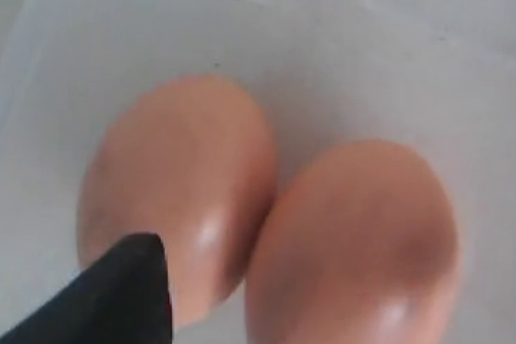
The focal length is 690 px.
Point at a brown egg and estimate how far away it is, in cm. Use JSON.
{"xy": [354, 268], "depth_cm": 12.7}
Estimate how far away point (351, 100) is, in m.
0.171
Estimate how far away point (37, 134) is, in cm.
19.7
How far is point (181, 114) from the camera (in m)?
0.143
